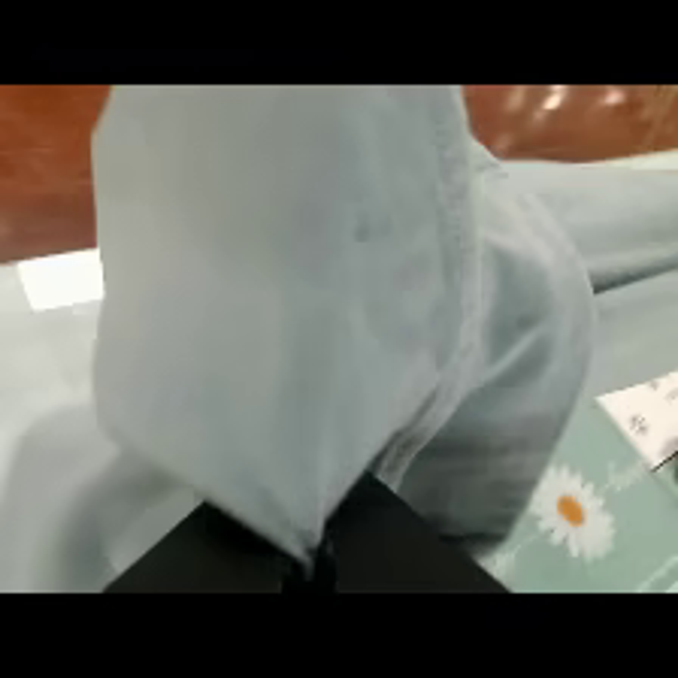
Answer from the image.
How far is the spot at (22, 267) from me, looking through this camera?
A) 424 mm
B) 1230 mm
C) 722 mm
C
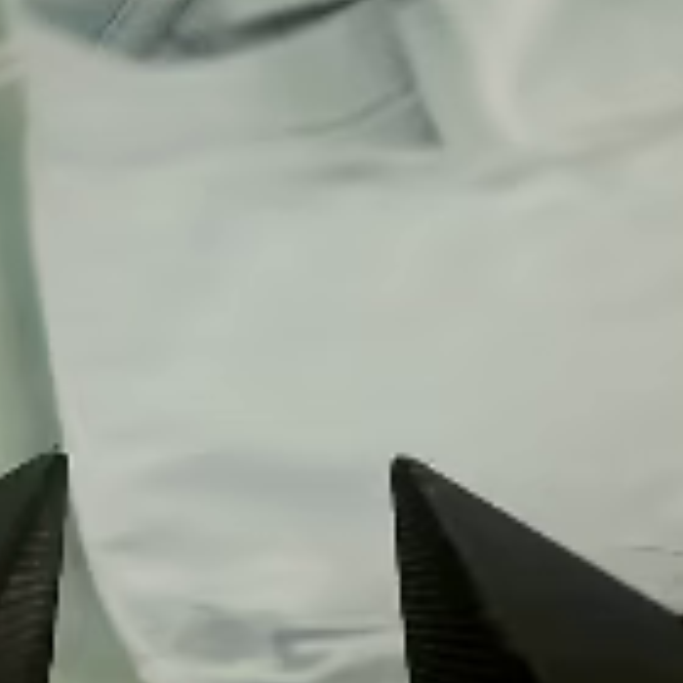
How far is the spot at (100, 421) from me, looking through this camera?
A) 277 mm
B) 132 mm
A
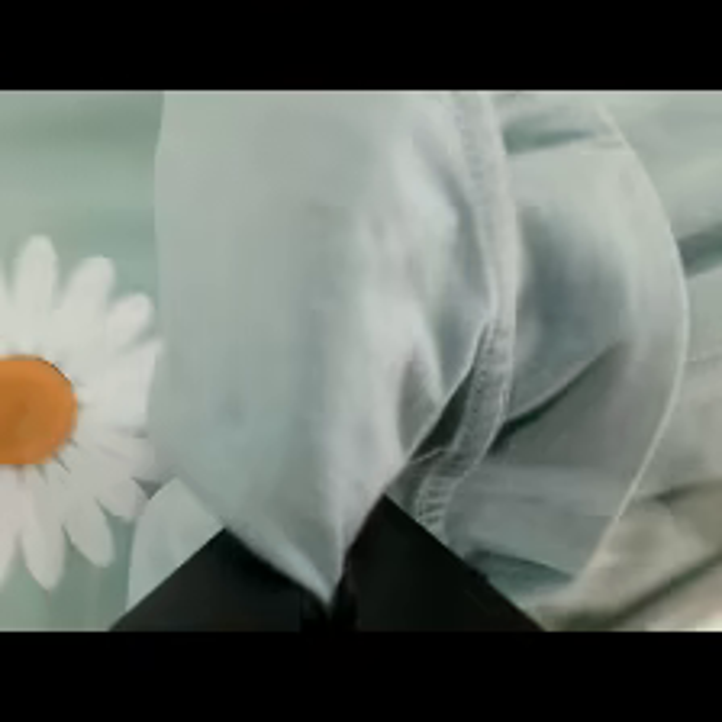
How far is the spot at (88, 114) from me, looking through this camera?
A) 523 mm
B) 261 mm
B
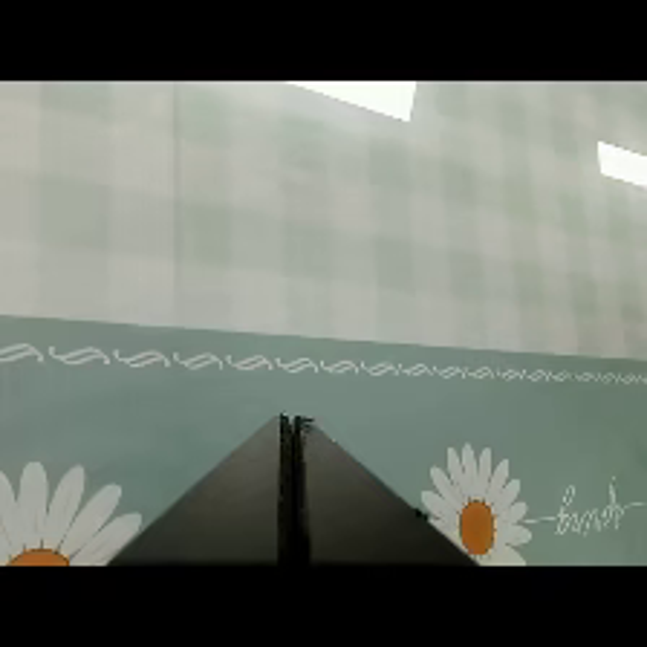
How far is the spot at (174, 333) from me, looking through this camera?
A) 216 mm
B) 392 mm
C) 713 mm
D) 118 mm
B
